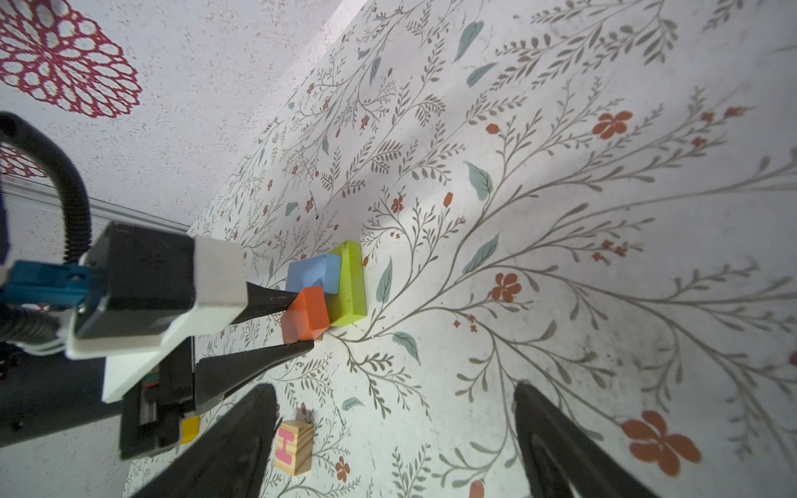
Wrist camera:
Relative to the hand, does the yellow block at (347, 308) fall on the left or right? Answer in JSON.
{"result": "left"}
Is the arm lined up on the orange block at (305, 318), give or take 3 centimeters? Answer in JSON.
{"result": false}
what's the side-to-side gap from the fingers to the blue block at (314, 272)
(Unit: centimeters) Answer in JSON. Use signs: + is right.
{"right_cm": -6.4}
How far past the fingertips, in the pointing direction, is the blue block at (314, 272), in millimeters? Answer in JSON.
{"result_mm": 130}
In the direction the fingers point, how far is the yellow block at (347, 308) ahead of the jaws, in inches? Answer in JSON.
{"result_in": 4.2}
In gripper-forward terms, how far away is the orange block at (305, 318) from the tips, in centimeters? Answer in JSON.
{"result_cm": 9.4}
